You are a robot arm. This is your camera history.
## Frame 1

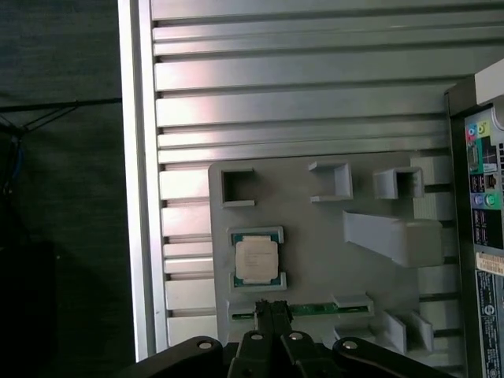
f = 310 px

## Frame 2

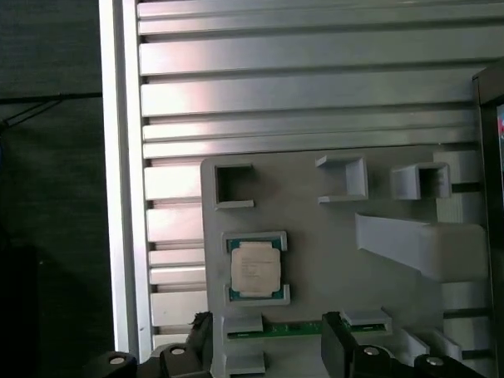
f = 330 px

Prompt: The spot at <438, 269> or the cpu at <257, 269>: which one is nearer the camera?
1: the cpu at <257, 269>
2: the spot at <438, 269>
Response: 2: the spot at <438, 269>

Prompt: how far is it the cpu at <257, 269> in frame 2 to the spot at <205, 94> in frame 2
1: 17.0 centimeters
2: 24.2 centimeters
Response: 1: 17.0 centimeters

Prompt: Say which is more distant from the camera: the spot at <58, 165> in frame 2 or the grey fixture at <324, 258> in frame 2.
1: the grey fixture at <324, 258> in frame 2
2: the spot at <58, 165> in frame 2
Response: 2: the spot at <58, 165> in frame 2

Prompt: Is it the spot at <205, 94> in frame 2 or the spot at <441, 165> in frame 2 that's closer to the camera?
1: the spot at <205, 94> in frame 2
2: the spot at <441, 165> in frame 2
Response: 2: the spot at <441, 165> in frame 2

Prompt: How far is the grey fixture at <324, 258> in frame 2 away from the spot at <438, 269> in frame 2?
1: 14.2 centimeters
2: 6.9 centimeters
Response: 1: 14.2 centimeters

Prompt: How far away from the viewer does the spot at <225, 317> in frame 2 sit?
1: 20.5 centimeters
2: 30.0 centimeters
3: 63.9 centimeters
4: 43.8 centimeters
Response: 2: 30.0 centimeters

